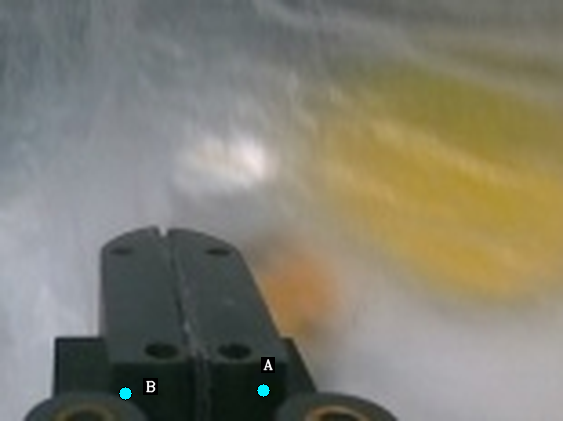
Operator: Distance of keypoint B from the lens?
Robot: 8.1 centimeters.
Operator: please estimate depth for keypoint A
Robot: 8.2 centimeters.
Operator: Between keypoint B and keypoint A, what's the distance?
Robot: 1.4 centimeters.
